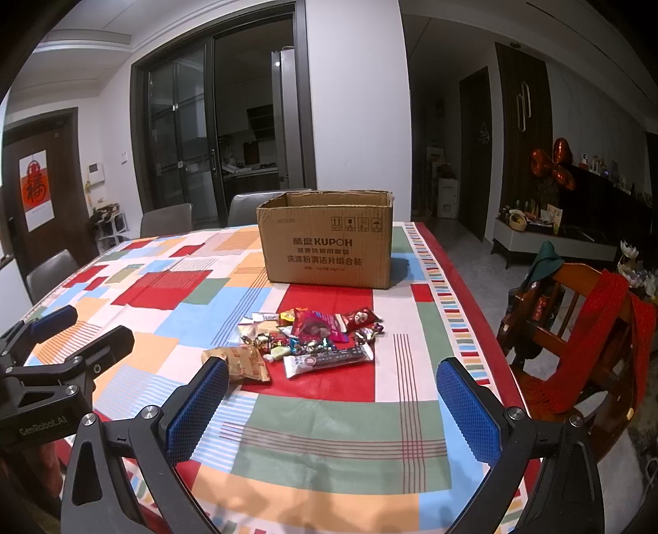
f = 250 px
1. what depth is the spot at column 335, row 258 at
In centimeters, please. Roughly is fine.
Depth: 44 centimeters.
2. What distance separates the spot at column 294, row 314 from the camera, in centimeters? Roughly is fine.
Close to 36 centimeters.
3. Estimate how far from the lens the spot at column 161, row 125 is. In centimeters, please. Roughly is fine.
Looks like 142 centimeters.
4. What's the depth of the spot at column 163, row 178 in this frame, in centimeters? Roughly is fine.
166 centimeters from the camera.
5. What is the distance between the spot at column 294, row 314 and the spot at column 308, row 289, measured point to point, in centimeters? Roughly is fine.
Around 12 centimeters.
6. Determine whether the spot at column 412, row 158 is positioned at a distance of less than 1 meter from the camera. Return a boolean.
False
